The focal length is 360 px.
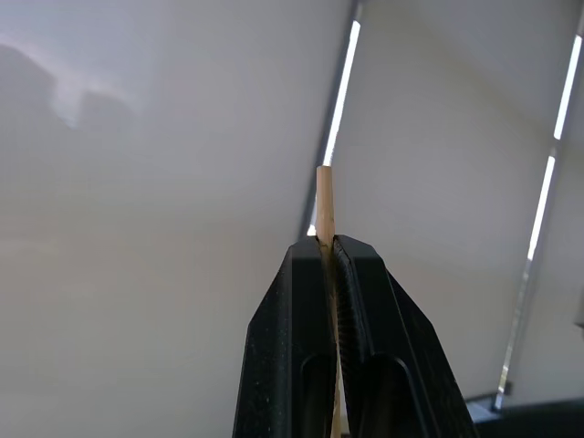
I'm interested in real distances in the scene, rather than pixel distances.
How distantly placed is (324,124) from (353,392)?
29.17 inches

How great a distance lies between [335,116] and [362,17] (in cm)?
22.3

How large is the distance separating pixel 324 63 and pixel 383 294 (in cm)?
76.8

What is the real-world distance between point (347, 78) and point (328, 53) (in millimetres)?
65

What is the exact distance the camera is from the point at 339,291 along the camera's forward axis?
0.080 meters

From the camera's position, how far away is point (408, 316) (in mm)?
68

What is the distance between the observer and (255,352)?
64mm

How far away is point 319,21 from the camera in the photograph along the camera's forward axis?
2.440 ft

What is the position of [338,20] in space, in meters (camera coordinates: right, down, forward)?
(0.094, -0.422, 0.759)

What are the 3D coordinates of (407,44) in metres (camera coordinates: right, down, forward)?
(0.259, -0.401, 0.818)

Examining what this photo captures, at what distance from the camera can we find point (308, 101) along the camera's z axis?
29.48 inches

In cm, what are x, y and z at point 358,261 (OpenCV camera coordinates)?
(1.4, 0.9, 7.7)

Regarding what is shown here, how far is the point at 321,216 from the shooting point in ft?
0.339

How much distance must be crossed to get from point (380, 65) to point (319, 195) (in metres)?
0.795

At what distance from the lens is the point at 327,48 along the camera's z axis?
0.754m

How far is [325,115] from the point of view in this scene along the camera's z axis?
2.515 ft

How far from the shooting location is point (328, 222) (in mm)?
102
